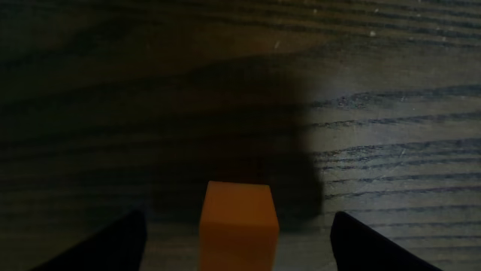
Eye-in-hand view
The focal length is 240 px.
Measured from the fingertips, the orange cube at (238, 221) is 2.4 cm away.
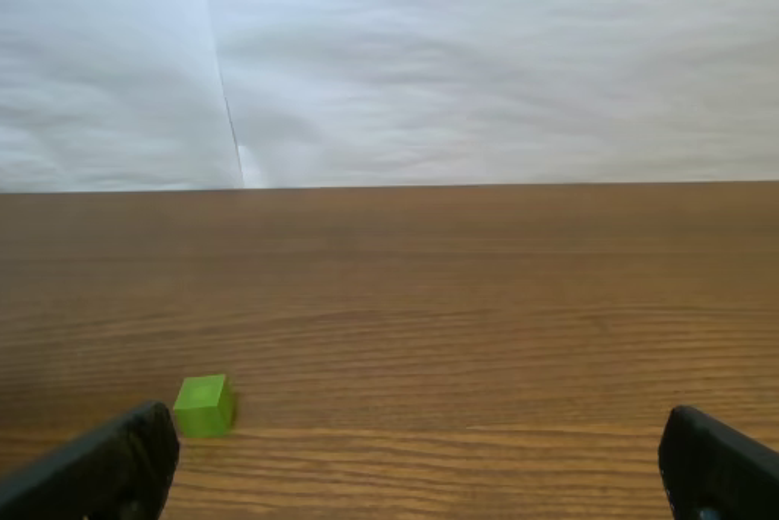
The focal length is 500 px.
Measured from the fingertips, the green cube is 23.6 cm away.
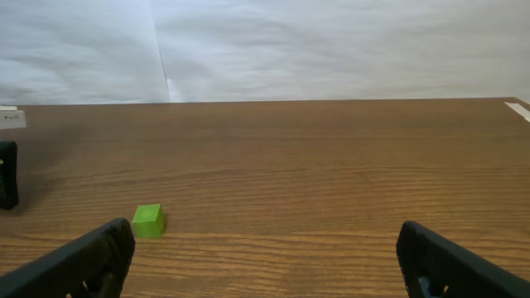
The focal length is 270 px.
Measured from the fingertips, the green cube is 23.6 cm away.
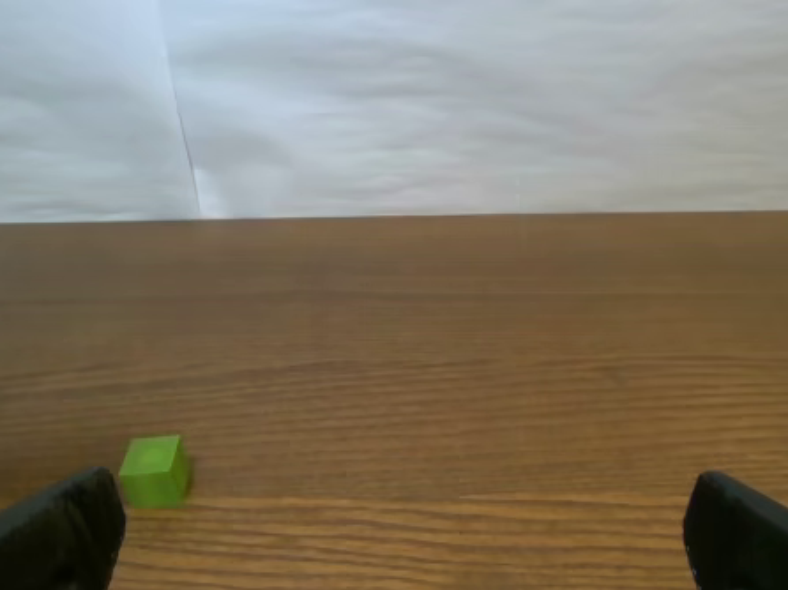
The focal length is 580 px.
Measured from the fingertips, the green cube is 23.6 cm away.
